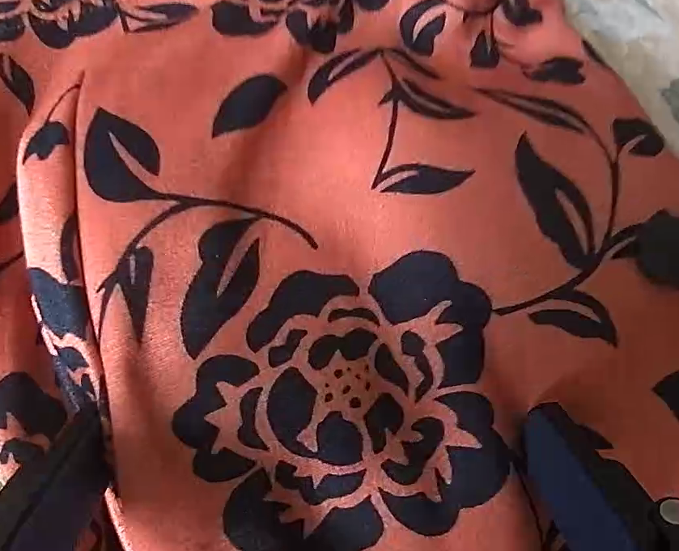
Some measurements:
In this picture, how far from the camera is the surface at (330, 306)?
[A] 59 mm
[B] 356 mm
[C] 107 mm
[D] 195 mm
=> [C]
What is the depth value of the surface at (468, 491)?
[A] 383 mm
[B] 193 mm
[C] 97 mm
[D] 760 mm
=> [C]
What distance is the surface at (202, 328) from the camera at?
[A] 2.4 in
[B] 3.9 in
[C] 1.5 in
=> [B]
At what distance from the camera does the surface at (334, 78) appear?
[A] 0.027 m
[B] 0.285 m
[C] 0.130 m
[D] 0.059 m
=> [C]
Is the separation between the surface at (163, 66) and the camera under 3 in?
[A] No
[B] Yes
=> [A]
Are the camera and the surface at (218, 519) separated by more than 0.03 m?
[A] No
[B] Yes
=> [B]
